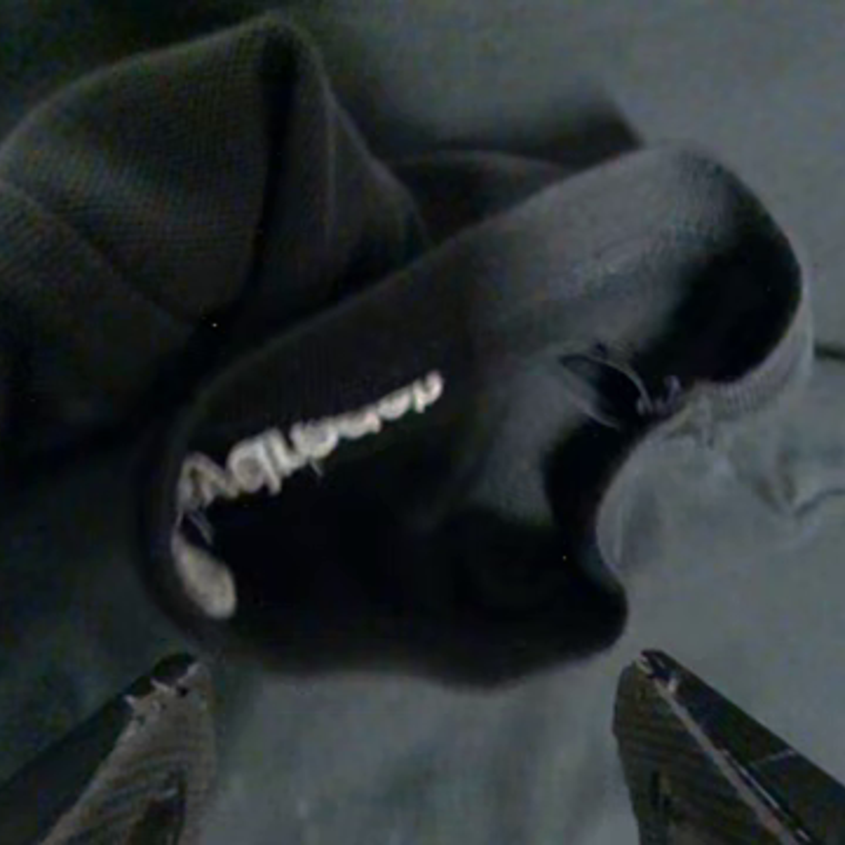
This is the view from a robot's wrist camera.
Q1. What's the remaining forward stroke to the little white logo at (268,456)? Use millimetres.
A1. ~46 mm

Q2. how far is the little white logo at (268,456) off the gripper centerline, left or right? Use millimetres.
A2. 25 mm left

